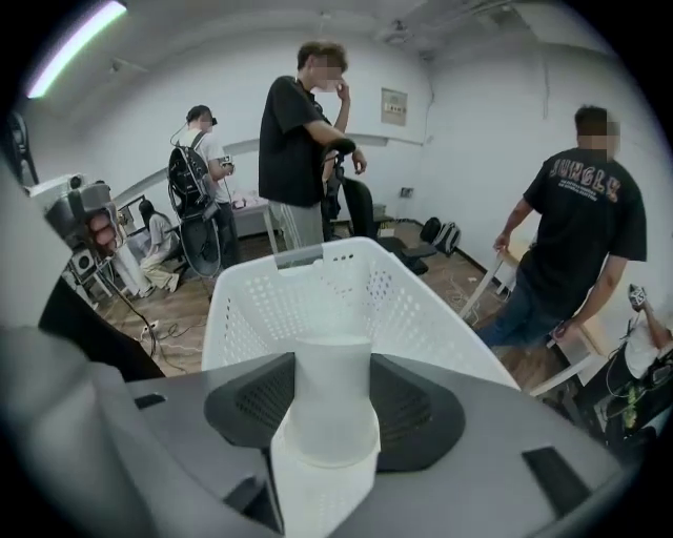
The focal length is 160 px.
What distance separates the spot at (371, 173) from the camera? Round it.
233 centimetres, roughly.

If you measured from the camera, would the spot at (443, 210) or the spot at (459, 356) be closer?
The spot at (459, 356) is closest.

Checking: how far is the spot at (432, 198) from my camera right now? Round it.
The depth is 238 centimetres.

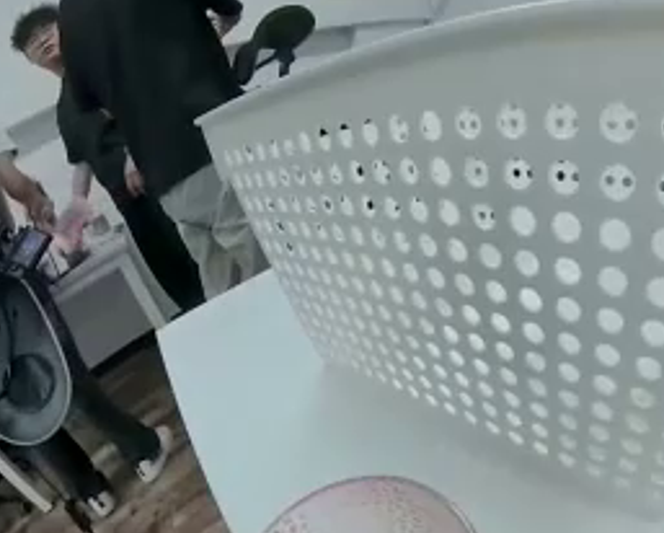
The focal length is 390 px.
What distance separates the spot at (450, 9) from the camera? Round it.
289 centimetres, roughly.

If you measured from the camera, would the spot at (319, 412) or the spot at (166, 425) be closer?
The spot at (319, 412) is closest.

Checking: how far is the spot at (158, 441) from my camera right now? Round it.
The depth is 156 centimetres.

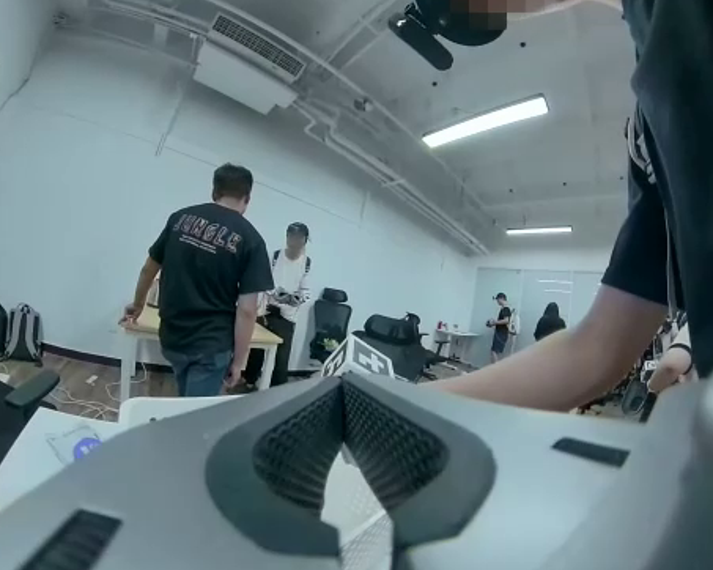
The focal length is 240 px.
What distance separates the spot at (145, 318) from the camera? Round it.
114 centimetres, roughly.

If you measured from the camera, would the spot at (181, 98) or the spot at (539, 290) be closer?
The spot at (181, 98) is closest.

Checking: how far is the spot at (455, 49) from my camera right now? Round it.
The depth is 163 centimetres.

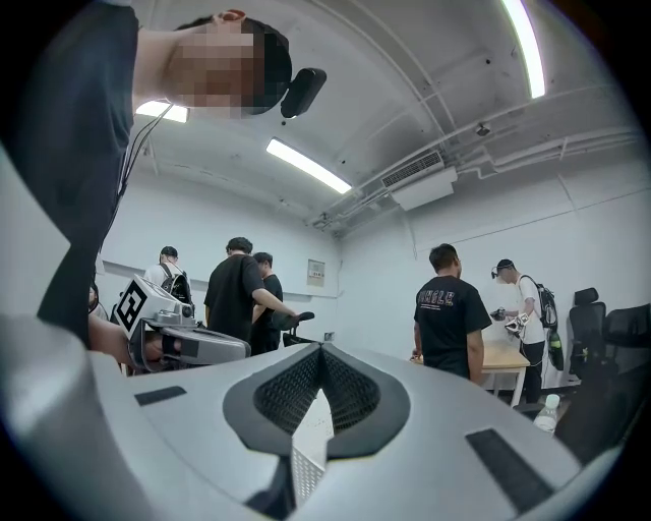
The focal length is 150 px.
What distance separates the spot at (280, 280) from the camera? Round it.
283 centimetres, roughly.

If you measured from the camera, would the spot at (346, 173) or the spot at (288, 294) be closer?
The spot at (346, 173) is closest.

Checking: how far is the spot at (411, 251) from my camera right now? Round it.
The depth is 248 centimetres.

